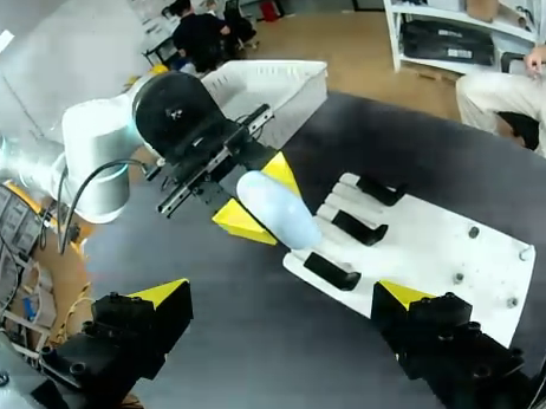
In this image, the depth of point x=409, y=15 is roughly 139.6 centimetres.
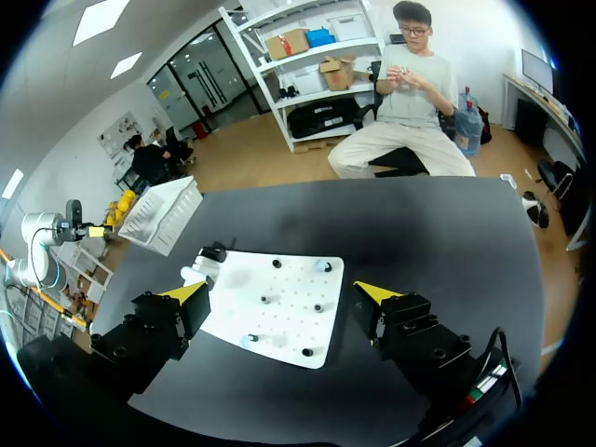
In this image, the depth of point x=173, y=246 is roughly 47.3 centimetres.
